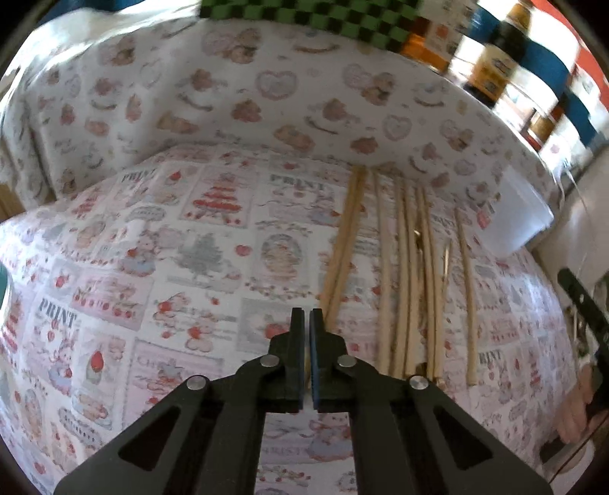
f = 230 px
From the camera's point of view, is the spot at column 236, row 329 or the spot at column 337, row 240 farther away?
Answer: the spot at column 337, row 240
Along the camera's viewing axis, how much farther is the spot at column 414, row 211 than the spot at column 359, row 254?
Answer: ~2.3 inches
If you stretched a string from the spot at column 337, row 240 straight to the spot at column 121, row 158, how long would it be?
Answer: ~10.6 inches
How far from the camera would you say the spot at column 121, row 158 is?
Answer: ~8.0 inches
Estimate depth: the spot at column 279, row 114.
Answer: ~7.9 inches
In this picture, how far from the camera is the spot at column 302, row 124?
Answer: ~8.3 inches
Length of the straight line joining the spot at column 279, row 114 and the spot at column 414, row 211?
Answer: ~6.9 inches
